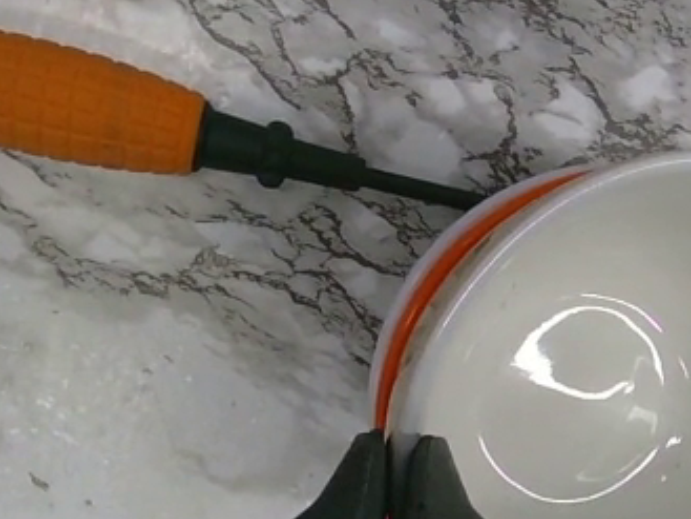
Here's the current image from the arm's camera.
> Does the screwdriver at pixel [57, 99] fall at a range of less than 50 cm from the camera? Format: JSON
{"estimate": true}
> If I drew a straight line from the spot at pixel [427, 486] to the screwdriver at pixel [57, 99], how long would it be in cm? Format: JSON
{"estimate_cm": 13.3}
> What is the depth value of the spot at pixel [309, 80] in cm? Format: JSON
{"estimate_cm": 22.6}
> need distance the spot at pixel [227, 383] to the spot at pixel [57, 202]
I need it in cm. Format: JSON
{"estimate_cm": 6.5}
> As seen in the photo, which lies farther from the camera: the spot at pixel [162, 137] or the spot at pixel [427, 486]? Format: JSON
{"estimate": "spot at pixel [162, 137]"}
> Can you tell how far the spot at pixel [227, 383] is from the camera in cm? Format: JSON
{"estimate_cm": 23.7}
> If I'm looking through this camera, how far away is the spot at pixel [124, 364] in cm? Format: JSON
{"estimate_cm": 23.4}
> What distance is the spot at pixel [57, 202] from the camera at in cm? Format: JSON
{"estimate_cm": 22.6}
